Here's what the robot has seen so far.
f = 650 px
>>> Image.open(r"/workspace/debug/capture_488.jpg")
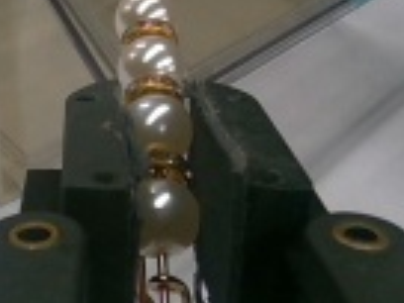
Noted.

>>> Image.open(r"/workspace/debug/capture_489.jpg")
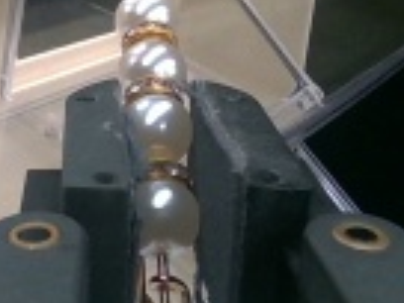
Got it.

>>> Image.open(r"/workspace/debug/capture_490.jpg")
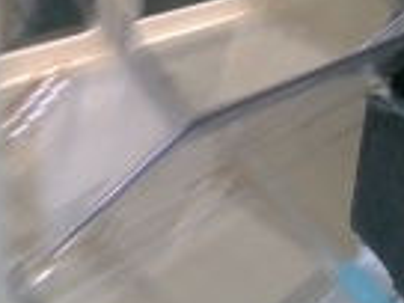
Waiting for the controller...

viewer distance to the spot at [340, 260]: 288 millimetres
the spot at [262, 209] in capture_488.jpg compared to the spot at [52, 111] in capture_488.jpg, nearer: the spot at [262, 209] in capture_488.jpg
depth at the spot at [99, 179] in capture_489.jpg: 81 millimetres
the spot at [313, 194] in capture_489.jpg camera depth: 82 millimetres
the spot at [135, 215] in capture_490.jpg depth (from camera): 241 millimetres
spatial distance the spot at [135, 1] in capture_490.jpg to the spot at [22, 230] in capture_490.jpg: 148 millimetres
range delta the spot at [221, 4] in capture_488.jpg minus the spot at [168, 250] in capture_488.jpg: 140 millimetres
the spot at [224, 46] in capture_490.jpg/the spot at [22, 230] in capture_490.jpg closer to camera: the spot at [22, 230] in capture_490.jpg
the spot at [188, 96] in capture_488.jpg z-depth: 103 millimetres
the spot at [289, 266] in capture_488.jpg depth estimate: 82 millimetres
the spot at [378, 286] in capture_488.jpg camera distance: 69 millimetres
